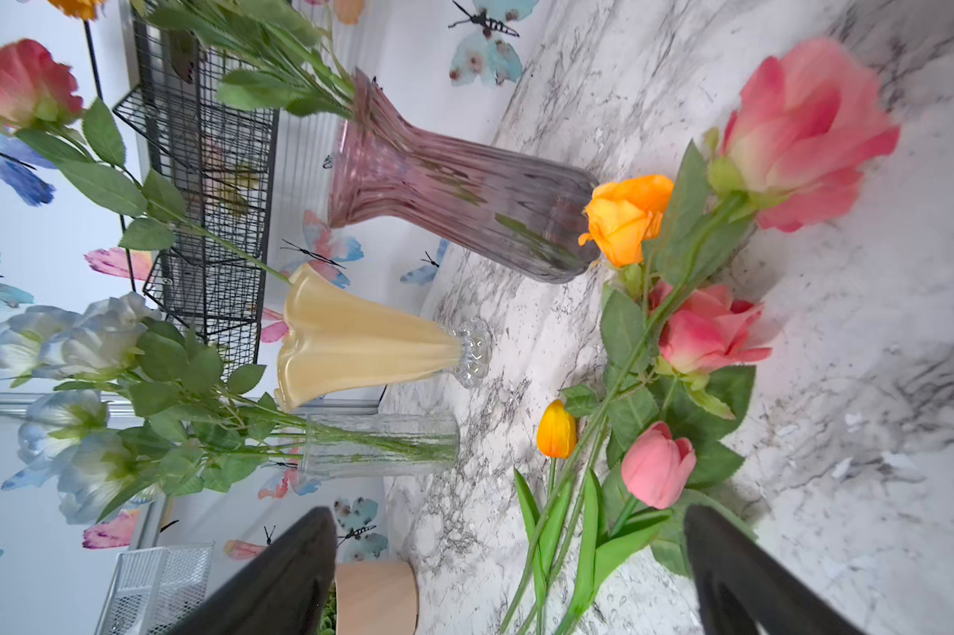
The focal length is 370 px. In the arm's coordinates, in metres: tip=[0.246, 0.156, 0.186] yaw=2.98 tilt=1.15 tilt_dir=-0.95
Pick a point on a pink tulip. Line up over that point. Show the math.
Pink tulip: pixel (659, 460)
Going straight down, the gripper lands at: (803, 479)
Error right in the image ≈ -0.055 m
Error up in the image ≈ 0.006 m
Image right, in the arm's axes = (cos(yaw), sin(yaw)) = (cos(2.98), sin(2.98)) = (-0.987, 0.161)
Image up, in the arm's axes = (-sin(yaw), cos(yaw)) = (-0.161, -0.987)
Move = error right × image right + error up × image up = -0.055 × (-0.987, 0.161) + 0.006 × (-0.161, -0.987) = (0.053, -0.015) m
Goal = tip + move = (0.246, 0.156) + (0.053, -0.015) = (0.299, 0.141) m
Length of the move = √(0.053² + (-0.015)²) = 0.055 m
Lined up already (within 0.02 m)? 0.055 ≥ 0.02, so no
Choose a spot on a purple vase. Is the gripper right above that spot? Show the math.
Purple vase: pixel (496, 200)
Going straight down, the gripper lands at: (803, 479)
Error right in the image ≈ -0.129 m
Error up in the image ≈ 0.180 m
Image right, in the arm's axes = (cos(yaw), sin(yaw)) = (cos(2.98), sin(2.98)) = (-0.987, 0.161)
Image up, in the arm's axes = (-sin(yaw), cos(yaw)) = (-0.161, -0.987)
Move = error right × image right + error up × image up = -0.129 × (-0.987, 0.161) + 0.180 × (-0.161, -0.987) = (0.098, -0.198) m
Goal = tip + move = (0.246, 0.156) + (0.098, -0.198) = (0.344, -0.042) m
Length of the move = √(0.098² + (-0.198)²) = 0.221 m
Lined up (within 0.02 m)? 0.221 ≥ 0.02, so no
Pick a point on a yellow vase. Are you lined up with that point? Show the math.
Yellow vase: pixel (354, 343)
Going straight down, the gripper lands at: (803, 479)
Error right in the image ≈ -0.300 m
Error up in the image ≈ 0.096 m
Image right, in the arm's axes = (cos(yaw), sin(yaw)) = (cos(2.98), sin(2.98)) = (-0.987, 0.161)
Image up, in the arm's axes = (-sin(yaw), cos(yaw)) = (-0.161, -0.987)
Move = error right × image right + error up × image up = -0.300 × (-0.987, 0.161) + 0.096 × (-0.161, -0.987) = (0.281, -0.143) m
Goal = tip + move = (0.246, 0.156) + (0.281, -0.143) = (0.527, 0.013) m
Length of the move = √(0.281² + (-0.143)²) = 0.315 m
Lined up (within 0.02 m)? 0.315 ≥ 0.02, so no
